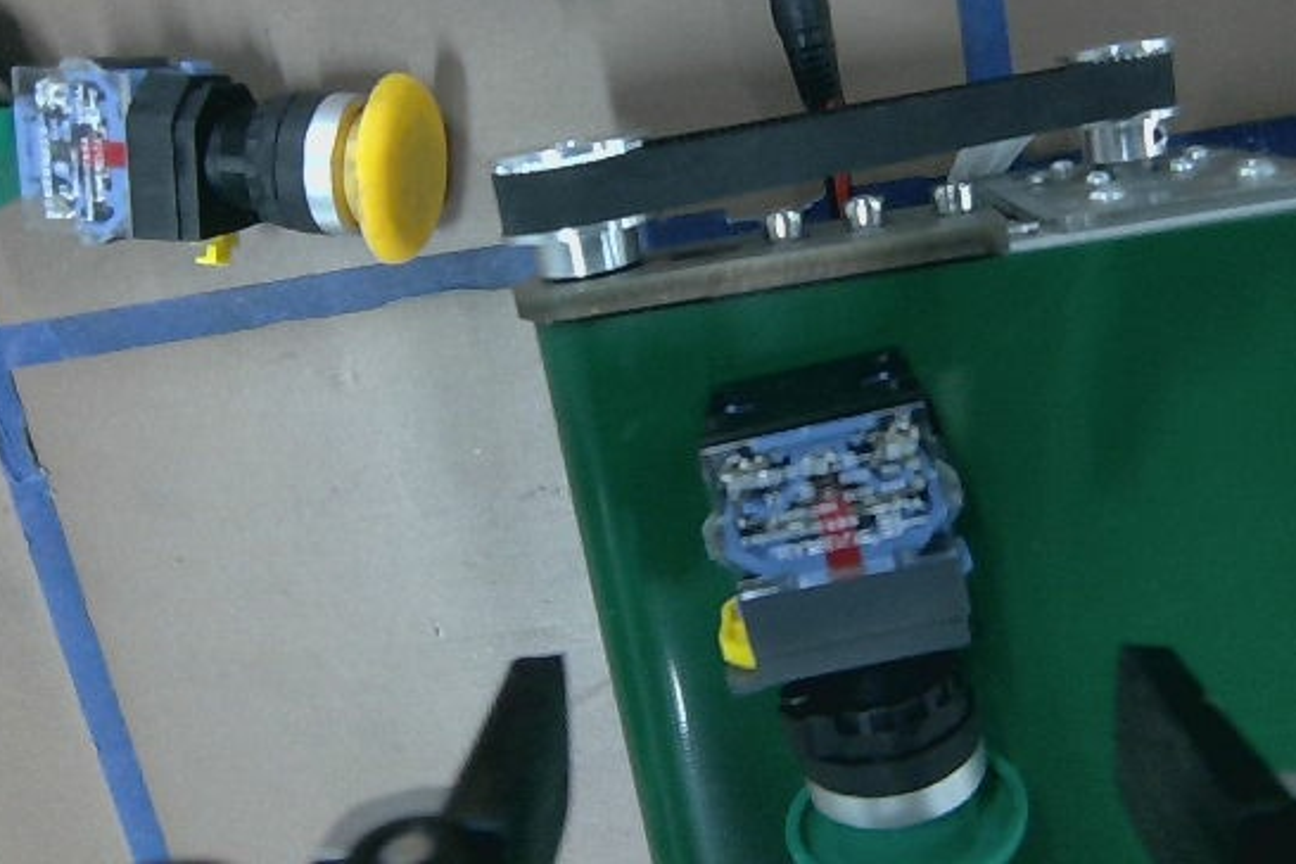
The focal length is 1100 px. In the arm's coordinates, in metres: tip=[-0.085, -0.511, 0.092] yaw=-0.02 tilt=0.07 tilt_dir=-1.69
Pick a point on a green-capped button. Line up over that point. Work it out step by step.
Green-capped button: at (839, 592)
Spot straight below the gripper: (830, 655)
Error right in the picture ≈ 0.001 m
Error up in the picture ≈ 0.010 m
Picture right, in the arm's axes = (cos(yaw), sin(yaw)) = (cos(-0.02), sin(-0.02)) = (1.000, -0.020)
Picture up, in the arm's axes = (-sin(yaw), cos(yaw)) = (0.020, 1.000)
Move = error right × picture right + error up × picture up = 0.001 × (1.000, -0.020) + 0.010 × (0.020, 1.000) = (0.001, 0.010) m
Goal = tip + move = (-0.085, -0.511) + (0.001, 0.010) = (-0.084, -0.501) m
Distance to move = √(0.001² + 0.010²) = 0.010 m
Lined up already (within 0.02 m)? 0.010 < 0.02, so yes
